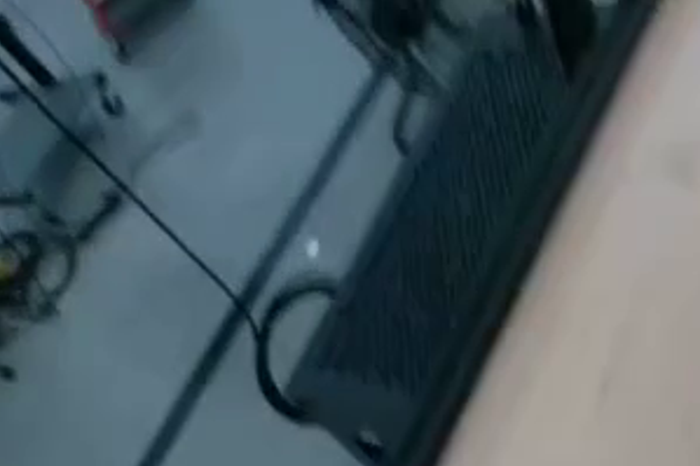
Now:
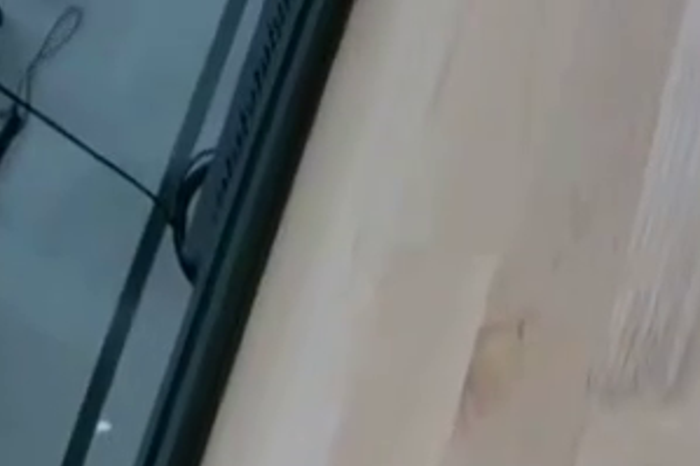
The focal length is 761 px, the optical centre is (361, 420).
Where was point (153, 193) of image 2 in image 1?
[233, 293]
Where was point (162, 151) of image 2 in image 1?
[248, 256]
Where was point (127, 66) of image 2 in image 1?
[230, 174]
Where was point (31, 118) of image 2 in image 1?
[130, 202]
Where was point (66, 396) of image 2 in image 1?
out of view
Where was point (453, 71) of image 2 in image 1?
[623, 346]
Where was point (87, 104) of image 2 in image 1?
[186, 200]
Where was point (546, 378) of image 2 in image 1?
out of view
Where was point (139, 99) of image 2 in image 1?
[235, 205]
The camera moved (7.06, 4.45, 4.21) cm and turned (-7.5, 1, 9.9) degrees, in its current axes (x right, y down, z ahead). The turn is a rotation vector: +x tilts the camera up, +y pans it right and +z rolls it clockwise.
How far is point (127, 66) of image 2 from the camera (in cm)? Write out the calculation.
Match in image 1: (230, 174)
Lens distortion: small
Without the rotation = (230, 174) rotated by (7.5, -1, -9.9) degrees = (158, 87)
Disparity in x = 158 − 127 = 31 px
Pixels from centre = 158 − 361 = -203 px
Depth = (focal length × move right − pixels from centre × move ahead) ÷ disparity = (761 × 7.06 − (-203) × 4.21) ÷ 31 = (5372.66 − (-854.63)) ÷ 31 = 6227.29 ÷ 31 = 200.9 cm
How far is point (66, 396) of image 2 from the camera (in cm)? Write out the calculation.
Match in image 1: out of view, so can't triangulate
Depth ≈ 174.4 cm
